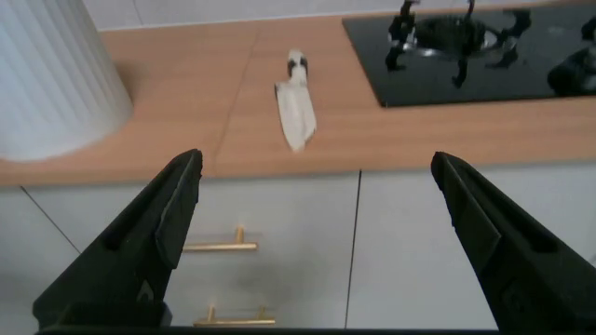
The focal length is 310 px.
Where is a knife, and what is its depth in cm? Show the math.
Location: (295, 100)
Endpoints: (277, 103), (310, 98)
Size in the image = √((310 − 277)² + (103 − 98)²) = 33 px
Real size ≈ 4.2 cm
Depth = focal length × real size / size in the image = 310 × 4.2 / 33 = 39.5 cm
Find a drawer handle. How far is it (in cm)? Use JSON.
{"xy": [219, 247], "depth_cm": 42.4}
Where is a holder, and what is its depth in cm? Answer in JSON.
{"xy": [51, 79], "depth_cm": 31.2}
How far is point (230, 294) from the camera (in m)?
0.57
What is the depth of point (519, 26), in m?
0.59
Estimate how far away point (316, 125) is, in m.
0.36
